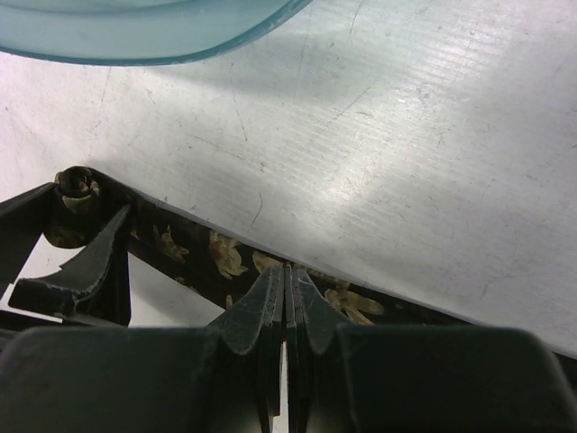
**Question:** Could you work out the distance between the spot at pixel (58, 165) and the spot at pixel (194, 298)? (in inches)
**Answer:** 6.0 inches

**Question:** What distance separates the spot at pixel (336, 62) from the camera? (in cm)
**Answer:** Its depth is about 15.2 centimeters.

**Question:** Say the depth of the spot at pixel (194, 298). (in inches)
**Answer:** Approximately 9.5 inches.

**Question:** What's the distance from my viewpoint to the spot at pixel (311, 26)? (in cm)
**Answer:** Somewhere near 15.2 centimeters.

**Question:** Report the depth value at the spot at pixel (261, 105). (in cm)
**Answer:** Roughly 17.5 centimeters from the viewpoint.

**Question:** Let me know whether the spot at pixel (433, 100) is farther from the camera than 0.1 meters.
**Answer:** Yes

